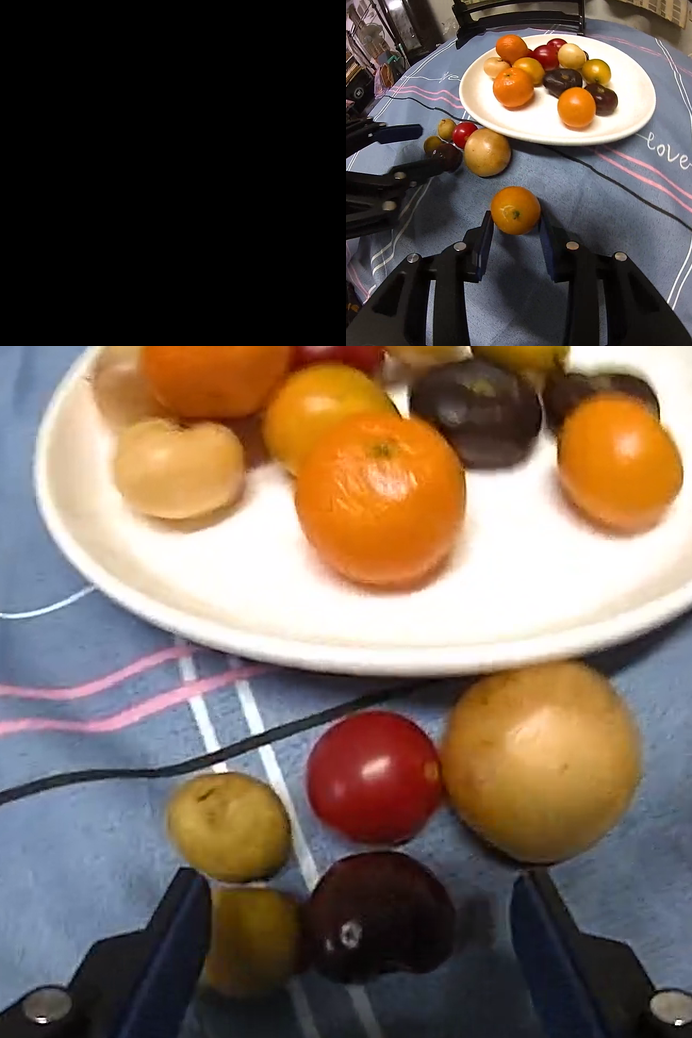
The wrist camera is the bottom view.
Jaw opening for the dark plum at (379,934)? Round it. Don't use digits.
three centimetres
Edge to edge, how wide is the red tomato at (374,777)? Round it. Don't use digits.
three centimetres
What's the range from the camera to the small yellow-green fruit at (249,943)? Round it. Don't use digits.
thirteen centimetres
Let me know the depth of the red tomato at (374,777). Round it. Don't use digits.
fourteen centimetres
